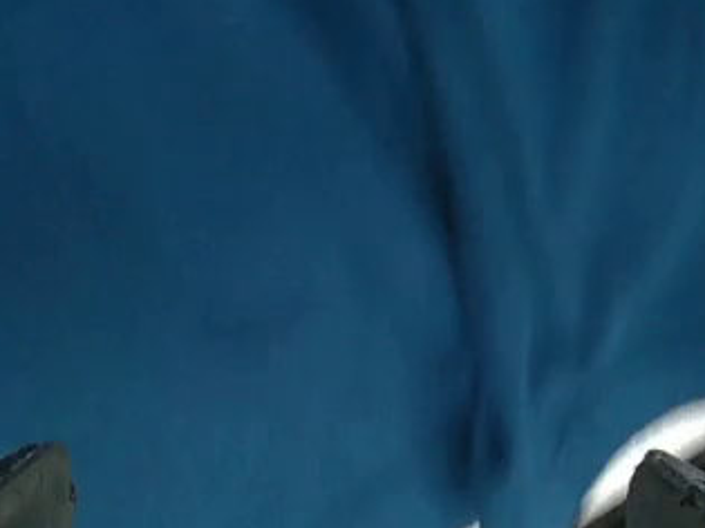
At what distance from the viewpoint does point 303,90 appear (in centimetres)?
20.5

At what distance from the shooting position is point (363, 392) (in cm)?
23.8

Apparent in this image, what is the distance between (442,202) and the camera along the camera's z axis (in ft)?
0.747

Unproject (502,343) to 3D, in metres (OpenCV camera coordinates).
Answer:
(0.037, 0.020, 0.241)

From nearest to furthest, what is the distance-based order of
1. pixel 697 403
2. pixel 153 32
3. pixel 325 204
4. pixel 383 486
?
pixel 153 32 → pixel 325 204 → pixel 383 486 → pixel 697 403

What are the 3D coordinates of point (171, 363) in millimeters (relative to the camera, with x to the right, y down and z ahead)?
(-41, 22, 215)

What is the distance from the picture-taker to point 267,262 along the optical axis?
216 mm

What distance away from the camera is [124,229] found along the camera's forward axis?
0.200 m

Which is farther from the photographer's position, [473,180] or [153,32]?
[473,180]

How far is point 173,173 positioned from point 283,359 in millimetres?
53

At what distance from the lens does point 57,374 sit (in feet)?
0.673

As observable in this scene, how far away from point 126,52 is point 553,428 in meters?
0.146

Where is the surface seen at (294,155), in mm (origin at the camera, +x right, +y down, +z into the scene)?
(-13, -23, 209)

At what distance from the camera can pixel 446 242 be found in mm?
231

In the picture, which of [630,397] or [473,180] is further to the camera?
[630,397]

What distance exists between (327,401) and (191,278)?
4.9cm

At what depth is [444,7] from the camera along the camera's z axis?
8.27 inches

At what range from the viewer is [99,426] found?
21.3cm

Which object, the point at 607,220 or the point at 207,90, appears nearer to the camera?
the point at 207,90

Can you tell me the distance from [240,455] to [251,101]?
3.32 inches

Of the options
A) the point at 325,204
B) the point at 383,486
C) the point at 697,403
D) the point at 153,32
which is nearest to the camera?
the point at 153,32

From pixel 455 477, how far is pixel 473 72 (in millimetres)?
108

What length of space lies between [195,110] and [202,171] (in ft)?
0.042
